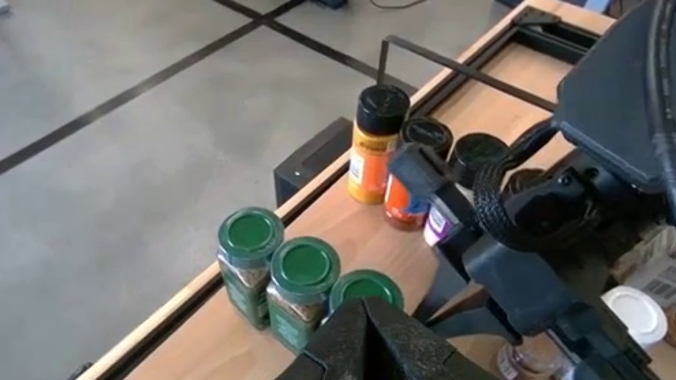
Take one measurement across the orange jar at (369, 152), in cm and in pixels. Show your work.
Actual size: about 11.5 cm
Opposite edges: (357, 199), (388, 86)
Size in the image = sqrt((388 - 357)^2 + (199 - 86)^2) = 117 px
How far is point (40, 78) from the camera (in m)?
2.02
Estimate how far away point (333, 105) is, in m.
1.91
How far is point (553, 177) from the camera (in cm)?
22.1
